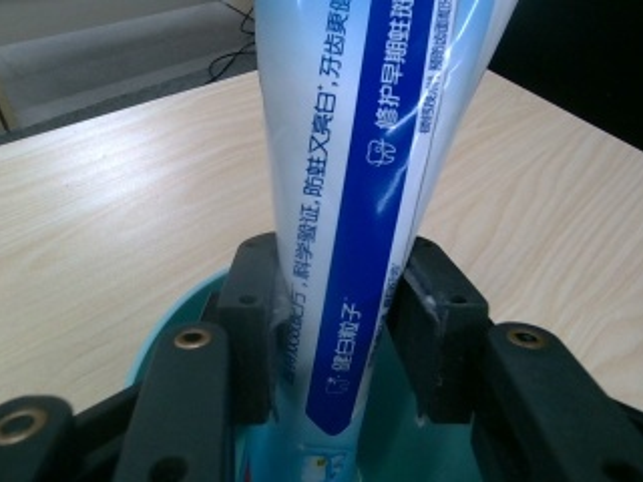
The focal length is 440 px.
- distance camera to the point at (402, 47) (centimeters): 7.0
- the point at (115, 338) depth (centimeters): 20.3
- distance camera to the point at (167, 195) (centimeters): 27.2
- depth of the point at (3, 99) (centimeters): 124.6
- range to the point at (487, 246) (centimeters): 29.3
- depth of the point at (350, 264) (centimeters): 8.0
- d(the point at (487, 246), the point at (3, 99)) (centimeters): 150.2
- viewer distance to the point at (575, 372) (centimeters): 6.6
